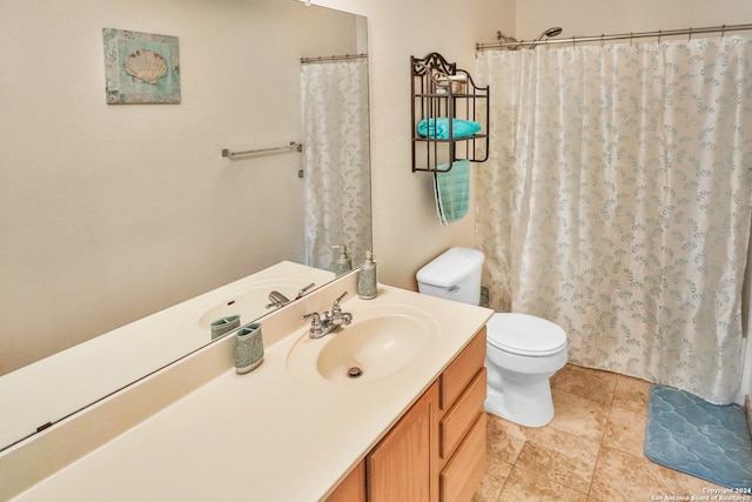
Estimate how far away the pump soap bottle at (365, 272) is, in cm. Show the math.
Edge pixels: (367, 250), (367, 299)
True size ≈ 18.2 cm
Size in the image = 299 − 250 = 49 px
Focal length ≈ 460 px
Depth = focal length × true size ÷ size in the image = 460 × 18.2 ÷ 49 = 170.9 cm
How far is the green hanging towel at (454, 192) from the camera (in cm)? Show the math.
Edge pixels: (453, 162), (453, 222)
True size ≈ 29.8 cm
Size in the image = 222 − 162 = 60 px
Depth = focal length × true size ÷ size in the image = 460 × 29.8 ÷ 60 = 228.5 cm
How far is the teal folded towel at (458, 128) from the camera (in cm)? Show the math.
Edge pixels: (416, 128), (482, 128)
True size ≈ 29.2 cm
Size in the image = 482 − 416 = 66 px
Depth = focal length × true size ÷ size in the image = 460 × 29.2 ÷ 66 = 203.5 cm
